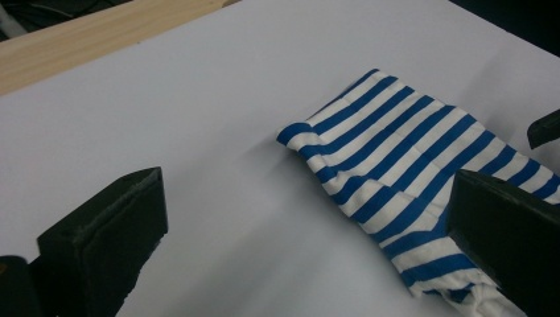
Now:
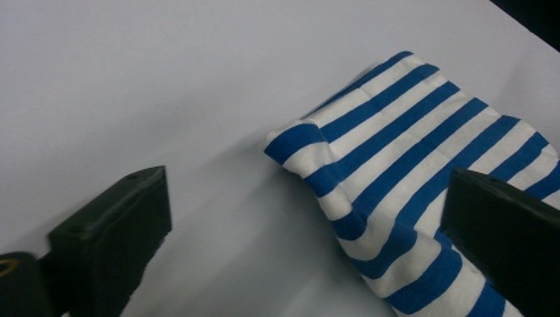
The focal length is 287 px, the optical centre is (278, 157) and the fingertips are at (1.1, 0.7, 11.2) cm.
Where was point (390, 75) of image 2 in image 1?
[363, 87]
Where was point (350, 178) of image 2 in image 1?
[334, 155]
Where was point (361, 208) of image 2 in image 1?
[339, 171]
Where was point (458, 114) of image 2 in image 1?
[412, 107]
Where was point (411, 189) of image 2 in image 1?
[377, 159]
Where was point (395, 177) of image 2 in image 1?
[366, 153]
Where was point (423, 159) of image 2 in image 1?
[385, 139]
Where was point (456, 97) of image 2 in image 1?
[412, 96]
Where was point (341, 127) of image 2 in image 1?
[328, 124]
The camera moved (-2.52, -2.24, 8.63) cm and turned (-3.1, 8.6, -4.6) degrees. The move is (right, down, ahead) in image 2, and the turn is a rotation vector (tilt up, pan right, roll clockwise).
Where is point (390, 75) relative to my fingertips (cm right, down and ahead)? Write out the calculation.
Same point in image 1: (363, 87)
Lens distortion: small
Corrected for the turn = (363, 87) rotated by (3.1, -8.6, 4.6) degrees = (324, 78)
Parallax in x = 324 − 390 = -66 px
Pixels from centre = 324 − 278 = 46 px
Depth = (focal length × move right − pixels from centre × move ahead) / parallax = (287 × (-2.52) − 46 × 8.63) / (-66) = (-723.24 − 396.98) / (-66) = -1120.22 / (-66) = 17.0 cm
Right of the camera = (x − centre x) × depth / focal length = (390 − 278) × 17.0 / 287 = 6.6 cm
Down from the camera = (y − centre y) × depth / focal length = (75 − 157) × 17.0 / 287 = -4.9 cm
Offset = (right, down, depth) − fingertips = (6.6, -4.9, 17.0) − (1.1, 0.7, 11.2) = (5.5, -5.6, 5.8) cm
If I closed now, would that point be between the fingertips? no
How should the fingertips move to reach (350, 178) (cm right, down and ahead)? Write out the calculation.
Same point in image 1: (334, 155)
Lens distortion: small
Corrected for the turn = (334, 155) rotated by (3.1, -8.6, 4.6) degrees = (291, 142)
Parallax in x = 291 − 350 = -59 px
Pixels from centre = 291 − 278 = 13 px
Depth = (focal length × move right − pixels from centre × move ahead) / parallax = (287 × (-2.52) − 13 × 8.63) / (-59) = (-723.24 − 112.19) / (-59) = -835.43 / (-59) = 14.2 cm
Right of the camera = (x − centre x) × depth / focal length = (350 − 278) × 14.2 / 287 = 3.6 cm
Down from the camera = (y − centre y) × depth / focal length = (178 − 157) × 14.2 / 287 = 1.0 cm
Offset = (right, down, depth) − fingertips = (3.6, 1.0, 14.2) − (1.1, 0.7, 11.2) = (2.5, 0.3, 3.0) cm
If I closed now, would that point be between the fingertips? no
